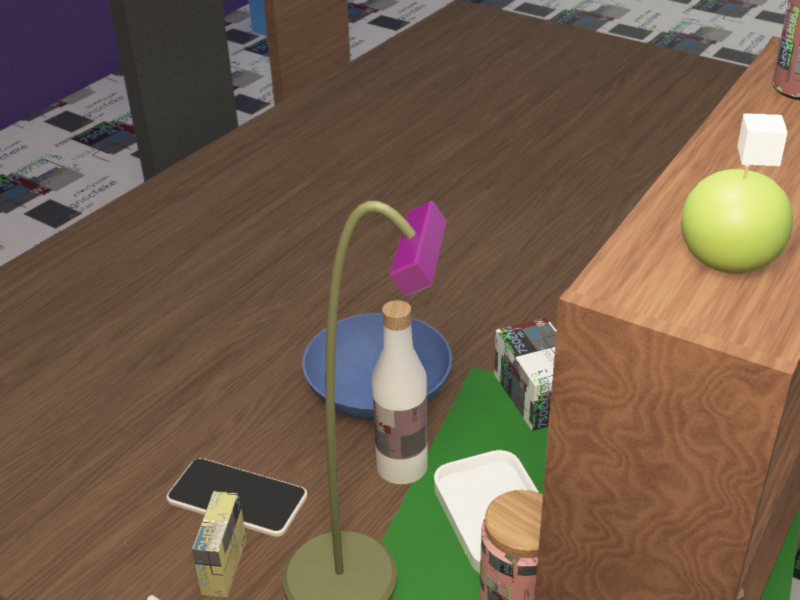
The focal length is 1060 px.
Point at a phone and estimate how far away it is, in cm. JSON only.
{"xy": [255, 491], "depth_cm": 120.4}
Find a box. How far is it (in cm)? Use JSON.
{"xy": [219, 544], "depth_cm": 106.0}
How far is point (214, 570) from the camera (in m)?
1.072
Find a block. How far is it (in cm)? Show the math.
Position in the image: (762, 139)
Endpoints: (761, 164), (763, 115)
Apparent size = √((763 − 761)² + (164 − 115)²) = 49 px
True size ≈ 3.9 cm
Distance from the camera = focal length × true size / apparent size = 1060 × 3.9 / 49 = 84.4 cm
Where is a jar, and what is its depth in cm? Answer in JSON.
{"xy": [510, 546], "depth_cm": 95.4}
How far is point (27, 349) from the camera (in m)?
1.433
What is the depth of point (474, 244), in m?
1.609
